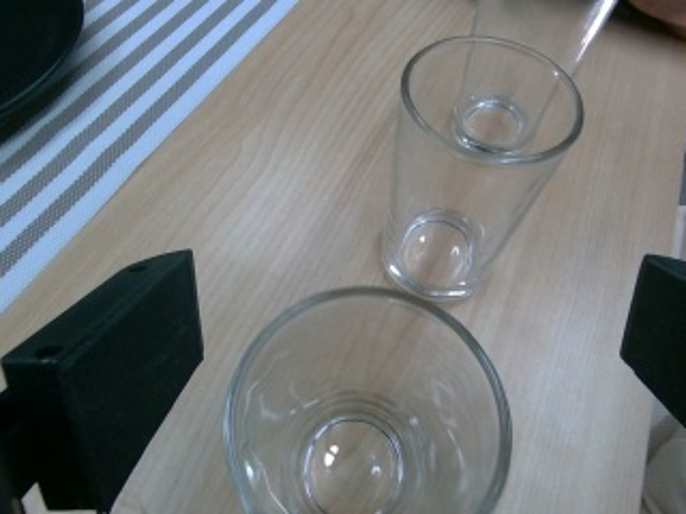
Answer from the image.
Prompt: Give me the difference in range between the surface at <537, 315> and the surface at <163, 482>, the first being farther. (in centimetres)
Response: 3.9 cm

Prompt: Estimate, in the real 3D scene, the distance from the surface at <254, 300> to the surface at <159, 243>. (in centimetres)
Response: 6.3 cm

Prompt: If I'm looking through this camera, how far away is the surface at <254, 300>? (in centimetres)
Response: 23.7 cm

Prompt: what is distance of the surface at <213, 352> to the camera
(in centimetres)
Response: 22.3 cm

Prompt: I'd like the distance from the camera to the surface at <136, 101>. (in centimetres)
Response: 30.7 cm

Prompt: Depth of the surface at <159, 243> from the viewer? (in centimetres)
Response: 25.3 cm

